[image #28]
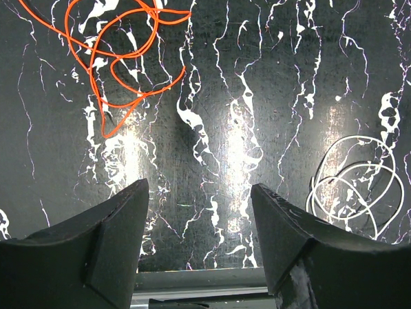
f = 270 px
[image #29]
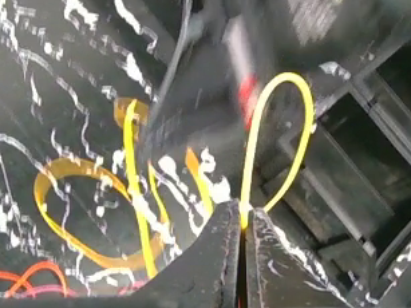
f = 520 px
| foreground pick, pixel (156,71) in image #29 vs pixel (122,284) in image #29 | pixel (122,284) in image #29 |
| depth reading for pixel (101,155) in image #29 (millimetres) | 510 |
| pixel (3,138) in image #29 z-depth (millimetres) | 489 |
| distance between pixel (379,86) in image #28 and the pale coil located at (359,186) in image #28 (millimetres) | 112 |
